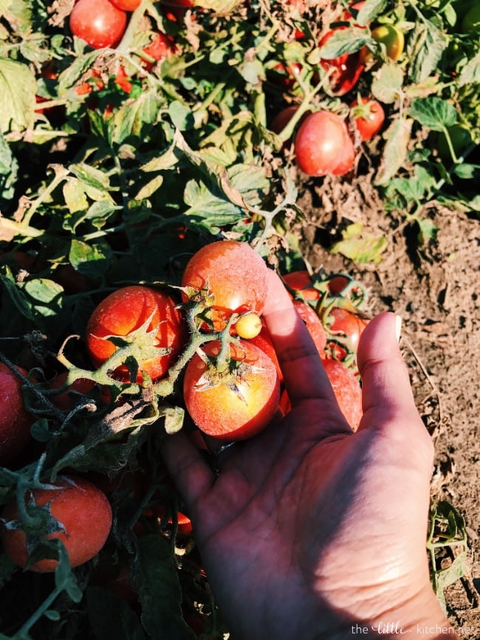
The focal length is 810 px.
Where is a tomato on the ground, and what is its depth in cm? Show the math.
Location: (130, 322)
Edges: (88, 321), (185, 336)
Size in pixels = sqrt((185 - 88)^2 + (336 - 321)^2) = 98 px
Real size: about 5.1 cm
Distance from the camera = focal length * real size / size in pixels = 810 * 5.1 / 98 = 42.2 cm
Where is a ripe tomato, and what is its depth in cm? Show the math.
Location: (232, 393)
Edges: (190, 415), (275, 370)
Size in pixels = sqrt((275 - 190)^2 + (415 - 370)^2) = 96 px
Real size: about 4.9 cm
Distance from the camera = focal length * real size / size in pixels = 810 * 4.9 / 96 = 41.3 cm
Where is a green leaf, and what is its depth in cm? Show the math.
Location: (394, 150)
Edges: (382, 184), (404, 119)
Size in pixels = sqrt((404 - 382)^2 + (184 - 119)^2) = 69 px
Real size: about 5.5 cm
Distance from the camera = focal length * real size / size in pixels = 810 * 5.5 / 69 = 64.6 cm
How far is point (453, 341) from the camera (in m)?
0.634
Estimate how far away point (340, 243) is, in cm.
63.9
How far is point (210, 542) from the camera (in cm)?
43.9
